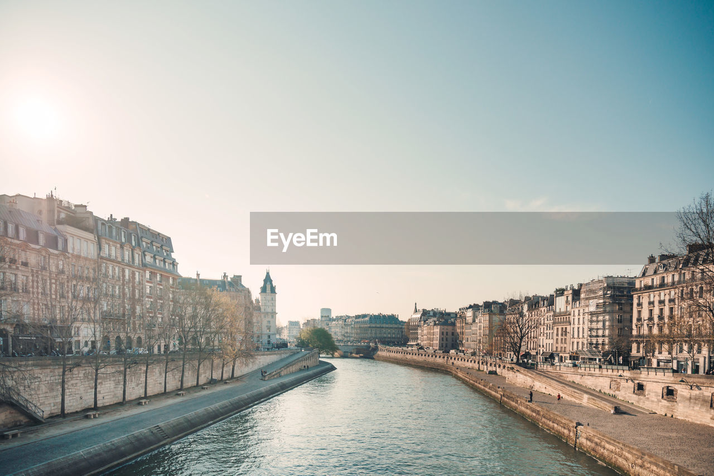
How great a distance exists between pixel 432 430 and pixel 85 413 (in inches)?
1306

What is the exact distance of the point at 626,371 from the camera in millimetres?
55594

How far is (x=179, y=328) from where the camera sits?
6356cm

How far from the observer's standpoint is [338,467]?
1462 inches

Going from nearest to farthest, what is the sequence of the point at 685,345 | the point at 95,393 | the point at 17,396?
the point at 17,396 → the point at 95,393 → the point at 685,345

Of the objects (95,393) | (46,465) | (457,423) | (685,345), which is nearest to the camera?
(46,465)

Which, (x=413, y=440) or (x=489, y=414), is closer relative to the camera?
(x=413, y=440)

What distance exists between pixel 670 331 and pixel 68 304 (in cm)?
6688

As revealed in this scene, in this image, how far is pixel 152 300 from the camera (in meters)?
77.6

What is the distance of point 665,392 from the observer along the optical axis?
47750 mm

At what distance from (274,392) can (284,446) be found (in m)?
31.7

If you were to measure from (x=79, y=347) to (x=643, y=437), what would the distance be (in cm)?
6004

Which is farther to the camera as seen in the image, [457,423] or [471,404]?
[471,404]

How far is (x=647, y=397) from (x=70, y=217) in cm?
6989

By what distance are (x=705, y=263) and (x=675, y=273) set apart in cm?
2684

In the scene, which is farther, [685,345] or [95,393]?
[685,345]

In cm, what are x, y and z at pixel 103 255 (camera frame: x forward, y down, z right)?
(6581, 236, -3405)

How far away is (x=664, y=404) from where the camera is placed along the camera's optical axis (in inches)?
1861

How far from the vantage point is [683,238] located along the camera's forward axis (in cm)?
4181

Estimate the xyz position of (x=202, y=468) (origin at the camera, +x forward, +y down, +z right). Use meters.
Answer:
(36.06, 16.97, -11.39)

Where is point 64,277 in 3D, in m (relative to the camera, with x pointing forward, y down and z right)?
(55.12, 4.49, -32.85)

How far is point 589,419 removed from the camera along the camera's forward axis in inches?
1815

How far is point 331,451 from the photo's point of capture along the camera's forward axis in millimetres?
41625
